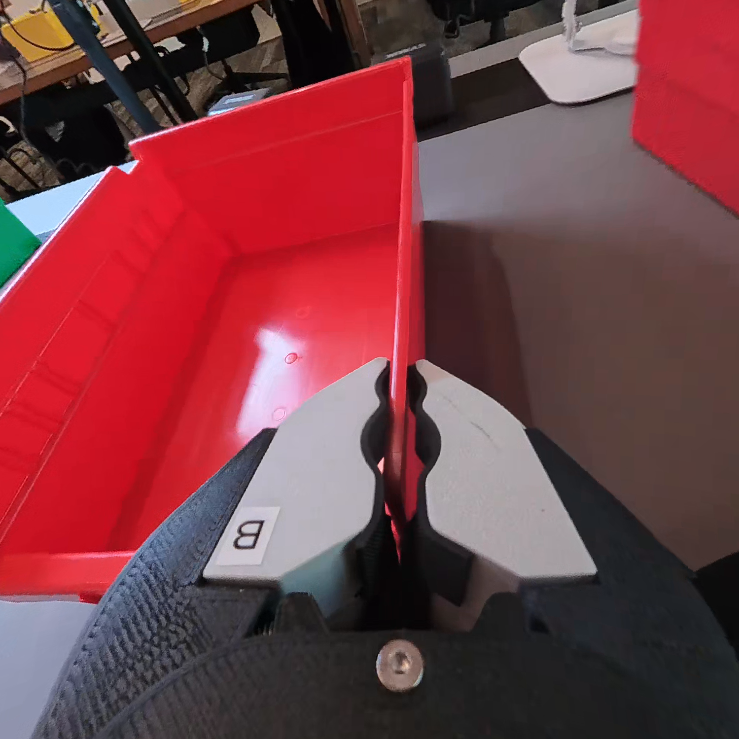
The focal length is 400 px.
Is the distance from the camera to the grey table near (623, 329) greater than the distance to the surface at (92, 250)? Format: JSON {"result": false}
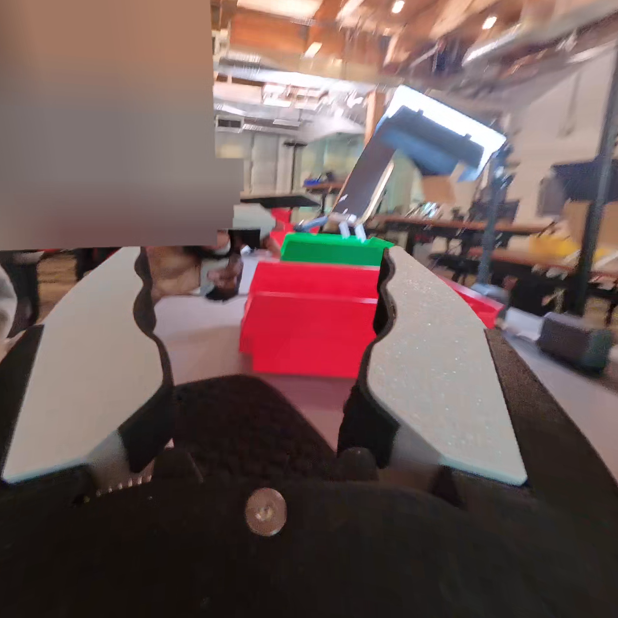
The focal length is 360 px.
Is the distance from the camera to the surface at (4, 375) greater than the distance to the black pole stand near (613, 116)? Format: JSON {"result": false}
